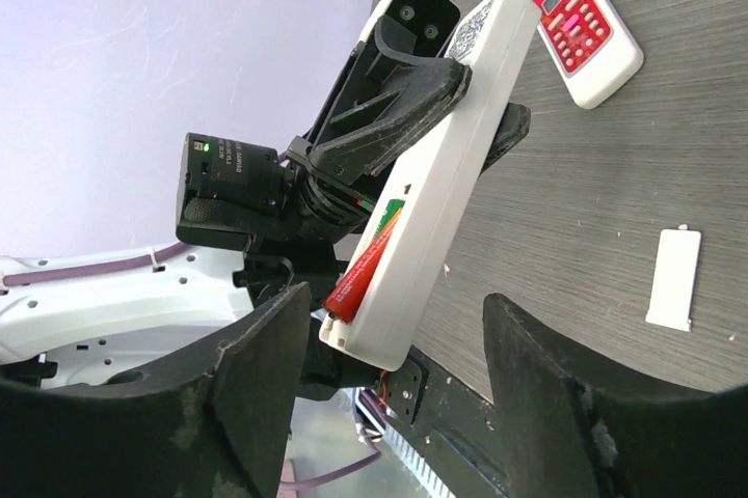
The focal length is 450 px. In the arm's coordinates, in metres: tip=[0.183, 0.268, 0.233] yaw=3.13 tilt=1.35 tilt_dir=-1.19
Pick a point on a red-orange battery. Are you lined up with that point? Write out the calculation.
Red-orange battery: pixel (344, 300)
Spot straight below the gripper: (394, 301)
Gap right in the image ≈ -0.002 m
Gap up in the image ≈ -0.001 m
Image right, in the arm's axes = (cos(yaw), sin(yaw)) = (cos(3.13), sin(3.13)) = (-1.000, 0.012)
Image up, in the arm's axes = (-sin(yaw), cos(yaw)) = (-0.012, -1.000)
Move = gap right · image right + gap up · image up = -0.002 · (-1.000, 0.012) + (-0.001) · (-0.012, -1.000) = (0.002, 0.001) m
Target = tip + move = (0.183, 0.268) + (0.002, 0.001) = (0.185, 0.269) m
Distance to move = √(0.002² + 0.001²) = 0.002 m
Lined up (within 0.02 m)? 0.002 < 0.02, so yes
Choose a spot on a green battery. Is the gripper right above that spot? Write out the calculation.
Green battery: pixel (396, 202)
Spot straight below the gripper: (394, 301)
Gap right in the image ≈ 0.001 m
Gap up in the image ≈ 0.034 m
Image right, in the arm's axes = (cos(yaw), sin(yaw)) = (cos(3.13), sin(3.13)) = (-1.000, 0.012)
Image up, in the arm's axes = (-sin(yaw), cos(yaw)) = (-0.012, -1.000)
Move = gap right · image right + gap up · image up = 0.001 · (-1.000, 0.012) + 0.034 · (-0.012, -1.000) = (-0.001, -0.034) m
Target = tip + move = (0.183, 0.268) + (-0.001, -0.034) = (0.182, 0.234) m
Distance to move = √((-0.001)² + (-0.034)²) = 0.034 m
Lined up (within 0.02 m)? 0.034 ≥ 0.02, so no
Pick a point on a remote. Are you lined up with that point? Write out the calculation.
Remote: pixel (594, 51)
Spot straight below the gripper: (394, 301)
Gap right in the image ≈ -0.041 m, after correcting for the viewing angle (in raw pixels, the point is right of the landing spot)
Gap up in the image ≈ 0.203 m
Image right, in the arm's axes = (cos(yaw), sin(yaw)) = (cos(3.13), sin(3.13)) = (-1.000, 0.012)
Image up, in the arm's axes = (-sin(yaw), cos(yaw)) = (-0.012, -1.000)
Move = gap right · image right + gap up · image up = -0.041 · (-1.000, 0.012) + 0.203 · (-0.012, -1.000) = (0.039, -0.203) m
Target = tip + move = (0.183, 0.268) + (0.039, -0.203) = (0.222, 0.065) m
Distance to move = √(0.039² + (-0.203)²) = 0.207 m
Lined up (within 0.02 m)? 0.207 ≥ 0.02, so no
